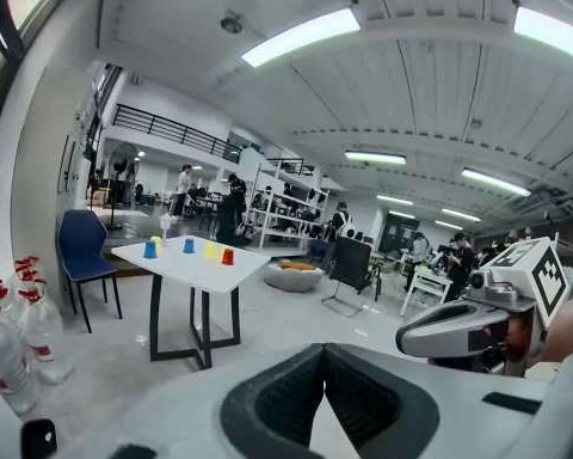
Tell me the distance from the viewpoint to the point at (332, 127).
3.26 m

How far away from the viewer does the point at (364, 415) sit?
0.05 m

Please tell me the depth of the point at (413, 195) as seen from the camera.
4.75 m

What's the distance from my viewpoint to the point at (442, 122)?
1.82 m

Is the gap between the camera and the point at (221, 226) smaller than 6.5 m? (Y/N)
Y

